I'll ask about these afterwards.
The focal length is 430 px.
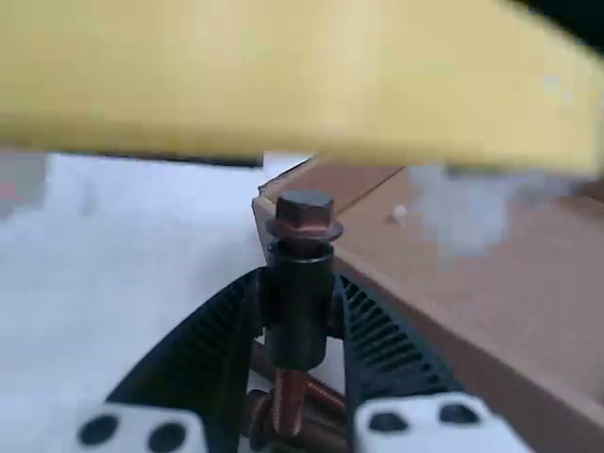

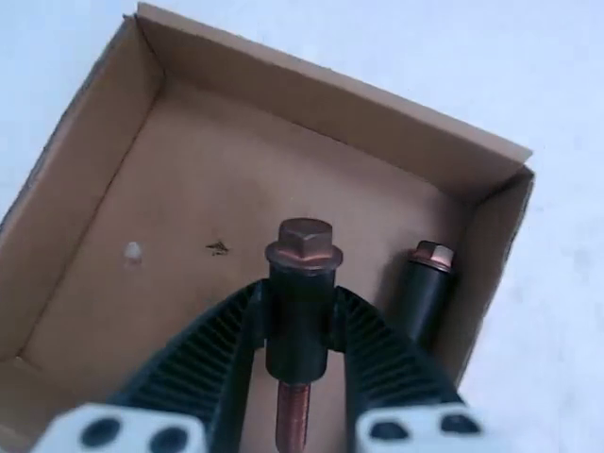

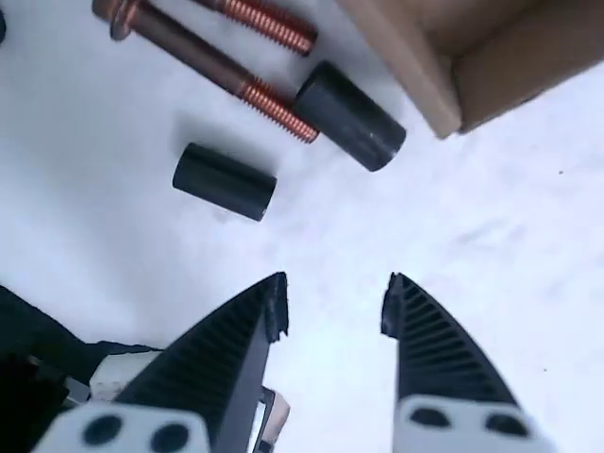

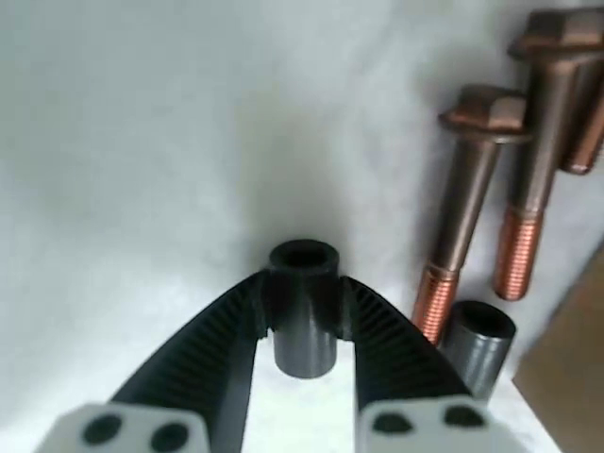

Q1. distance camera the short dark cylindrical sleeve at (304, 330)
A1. ~5.1 inches

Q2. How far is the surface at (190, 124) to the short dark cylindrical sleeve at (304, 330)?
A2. ~2.7 inches

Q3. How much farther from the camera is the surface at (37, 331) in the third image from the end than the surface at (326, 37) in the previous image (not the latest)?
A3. 2.0 inches

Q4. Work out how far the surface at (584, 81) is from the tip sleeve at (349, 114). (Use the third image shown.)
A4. ~2.8 inches

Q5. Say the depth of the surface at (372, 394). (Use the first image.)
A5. ~3.2 inches

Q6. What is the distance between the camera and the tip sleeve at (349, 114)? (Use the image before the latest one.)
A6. ~5.0 inches

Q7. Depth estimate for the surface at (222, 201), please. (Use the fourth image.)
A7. ~5.2 inches

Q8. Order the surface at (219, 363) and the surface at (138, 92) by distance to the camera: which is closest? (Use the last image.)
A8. the surface at (219, 363)

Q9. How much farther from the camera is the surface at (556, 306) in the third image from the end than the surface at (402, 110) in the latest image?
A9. 1.9 inches

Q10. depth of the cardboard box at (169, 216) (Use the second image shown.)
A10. ~7.3 inches

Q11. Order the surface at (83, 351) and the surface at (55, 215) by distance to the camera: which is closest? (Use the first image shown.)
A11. the surface at (83, 351)

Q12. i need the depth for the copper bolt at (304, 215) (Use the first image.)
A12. ~4.3 inches

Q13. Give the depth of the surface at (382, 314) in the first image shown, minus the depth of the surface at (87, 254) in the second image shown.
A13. -3.3 inches

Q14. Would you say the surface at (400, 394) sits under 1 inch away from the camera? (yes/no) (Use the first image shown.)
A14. no

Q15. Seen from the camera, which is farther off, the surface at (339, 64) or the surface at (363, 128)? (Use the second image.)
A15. the surface at (339, 64)

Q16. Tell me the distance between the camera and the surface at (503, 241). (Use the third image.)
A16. ~6.6 inches

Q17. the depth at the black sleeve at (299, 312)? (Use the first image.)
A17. ~4.5 inches

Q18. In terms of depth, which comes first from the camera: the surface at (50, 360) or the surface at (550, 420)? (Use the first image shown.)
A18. the surface at (550, 420)

